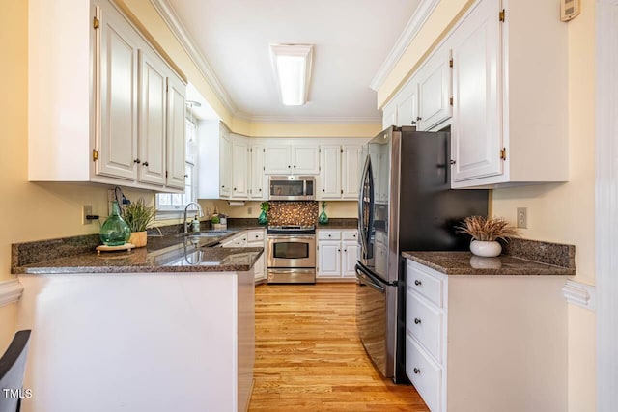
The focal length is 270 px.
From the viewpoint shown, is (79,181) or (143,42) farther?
(143,42)

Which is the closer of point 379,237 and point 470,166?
point 470,166

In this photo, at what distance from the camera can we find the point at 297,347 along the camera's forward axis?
2289 mm

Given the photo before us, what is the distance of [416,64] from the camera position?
2.20 metres

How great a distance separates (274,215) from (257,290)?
4.58 feet

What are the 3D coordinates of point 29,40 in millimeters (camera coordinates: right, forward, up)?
(-1302, 1270, 774)

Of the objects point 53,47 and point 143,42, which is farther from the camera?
point 143,42

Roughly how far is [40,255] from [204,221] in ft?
8.22

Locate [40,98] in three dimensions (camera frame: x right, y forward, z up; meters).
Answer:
(-1.27, 1.29, 0.51)

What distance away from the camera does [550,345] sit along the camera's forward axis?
4.31ft

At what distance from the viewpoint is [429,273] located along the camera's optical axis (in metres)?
1.50

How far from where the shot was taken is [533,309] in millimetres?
1322

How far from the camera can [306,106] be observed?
3.97 meters

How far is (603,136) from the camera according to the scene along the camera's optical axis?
116 centimetres

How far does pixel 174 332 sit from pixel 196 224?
6.75 feet

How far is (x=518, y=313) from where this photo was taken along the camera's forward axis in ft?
4.34

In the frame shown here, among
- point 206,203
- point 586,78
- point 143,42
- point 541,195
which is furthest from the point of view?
point 206,203

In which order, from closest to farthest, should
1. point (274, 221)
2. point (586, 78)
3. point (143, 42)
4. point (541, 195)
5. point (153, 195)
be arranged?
point (586, 78) < point (541, 195) < point (143, 42) < point (153, 195) < point (274, 221)

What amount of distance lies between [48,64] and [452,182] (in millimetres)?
2269

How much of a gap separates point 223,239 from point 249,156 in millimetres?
2073

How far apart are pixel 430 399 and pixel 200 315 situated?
128 centimetres

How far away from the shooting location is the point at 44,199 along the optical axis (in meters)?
1.36

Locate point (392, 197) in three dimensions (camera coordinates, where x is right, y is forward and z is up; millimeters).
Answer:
(552, 1800, 57)
